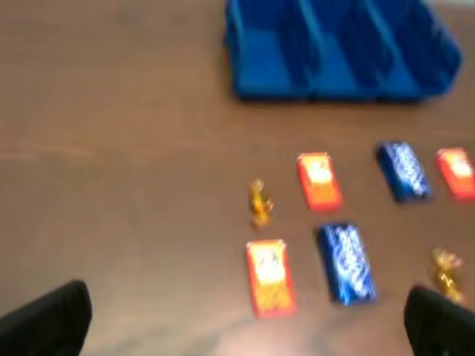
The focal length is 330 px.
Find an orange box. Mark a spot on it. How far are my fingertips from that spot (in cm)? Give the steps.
Where the fingertips would meet: at (241, 302), depth ≈ 9.6 cm
Orange box: at (271, 280), depth ≈ 30.8 cm
Forward = object depth - fingertip depth = 30.8 - 9.6 = 21.2 cm
Right of the fingertips ≈ 2.9 cm
Down from the fingertips ≈ 5.7 cm
Straight-line distance = √(forward² + right² + down²) = √(21.2² + 2.9² + 5.7²) = 22.1 cm
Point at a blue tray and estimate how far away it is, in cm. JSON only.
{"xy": [302, 50], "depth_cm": 41.4}
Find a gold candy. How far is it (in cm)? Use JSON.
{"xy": [262, 204], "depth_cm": 34.9}
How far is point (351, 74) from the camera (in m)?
0.475
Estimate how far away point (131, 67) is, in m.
0.426
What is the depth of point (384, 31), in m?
0.413
